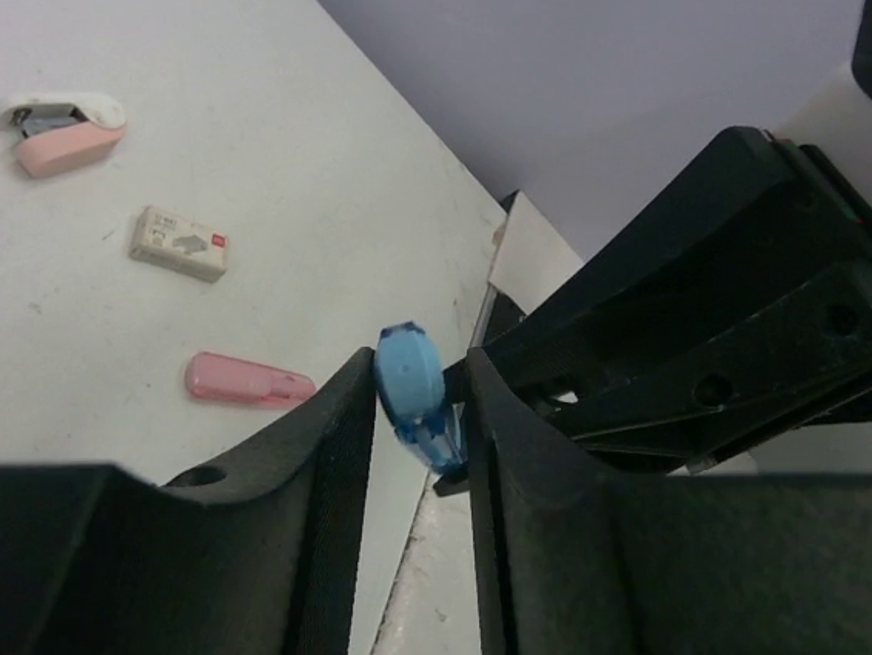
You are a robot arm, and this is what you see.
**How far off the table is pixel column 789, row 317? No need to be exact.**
It's 301 millimeters up.

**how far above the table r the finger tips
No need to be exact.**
The drop is 226 millimeters.

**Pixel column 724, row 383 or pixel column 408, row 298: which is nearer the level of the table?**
It's pixel column 408, row 298.

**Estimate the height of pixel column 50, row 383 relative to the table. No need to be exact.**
It's 0 millimeters up.

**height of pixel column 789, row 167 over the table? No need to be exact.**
It's 315 millimeters up.

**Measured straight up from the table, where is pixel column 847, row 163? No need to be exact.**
Its height is 326 millimeters.

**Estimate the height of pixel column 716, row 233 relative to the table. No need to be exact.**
It's 294 millimeters up.

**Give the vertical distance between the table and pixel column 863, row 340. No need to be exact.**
It's 312 millimeters up.

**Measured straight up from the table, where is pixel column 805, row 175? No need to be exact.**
It's 317 millimeters up.

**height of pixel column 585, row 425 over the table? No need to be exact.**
It's 246 millimeters up.

